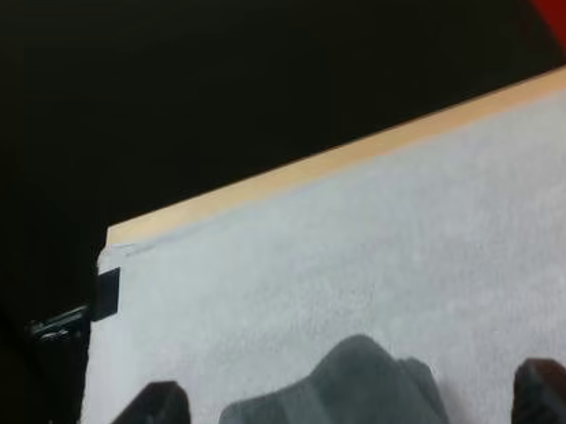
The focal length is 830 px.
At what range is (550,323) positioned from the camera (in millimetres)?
628

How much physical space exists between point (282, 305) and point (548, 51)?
0.69 m

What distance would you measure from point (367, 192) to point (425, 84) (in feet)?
1.40

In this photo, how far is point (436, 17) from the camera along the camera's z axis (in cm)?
118.5

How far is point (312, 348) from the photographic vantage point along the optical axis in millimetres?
709

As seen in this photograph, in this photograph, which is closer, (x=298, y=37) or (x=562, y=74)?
(x=562, y=74)

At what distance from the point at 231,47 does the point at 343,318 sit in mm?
587

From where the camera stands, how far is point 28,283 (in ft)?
4.70

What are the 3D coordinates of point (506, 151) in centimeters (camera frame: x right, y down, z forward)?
(22.4, -6.1, 83.4)

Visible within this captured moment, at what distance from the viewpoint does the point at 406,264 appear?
75.3cm

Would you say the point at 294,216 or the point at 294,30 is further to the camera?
the point at 294,30

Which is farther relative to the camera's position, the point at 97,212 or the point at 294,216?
the point at 97,212

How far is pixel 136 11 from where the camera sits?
1171mm

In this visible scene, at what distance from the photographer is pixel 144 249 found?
0.95 meters

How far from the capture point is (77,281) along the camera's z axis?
4.704 feet

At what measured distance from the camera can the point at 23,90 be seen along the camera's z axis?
1237mm

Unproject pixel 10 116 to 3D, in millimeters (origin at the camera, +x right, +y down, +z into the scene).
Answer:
(-404, -141, 1258)

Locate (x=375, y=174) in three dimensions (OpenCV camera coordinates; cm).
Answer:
(9.9, -4.1, 89.5)

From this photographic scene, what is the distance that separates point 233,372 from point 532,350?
0.26 metres

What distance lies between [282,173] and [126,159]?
0.41m

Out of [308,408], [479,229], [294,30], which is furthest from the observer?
[294,30]

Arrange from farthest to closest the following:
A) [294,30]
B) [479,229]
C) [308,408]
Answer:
[294,30]
[479,229]
[308,408]

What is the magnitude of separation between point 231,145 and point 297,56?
179mm
